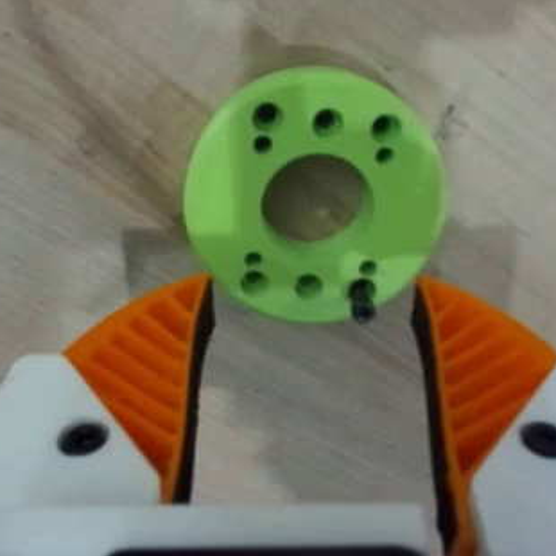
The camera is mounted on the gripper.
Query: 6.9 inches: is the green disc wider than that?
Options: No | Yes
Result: No
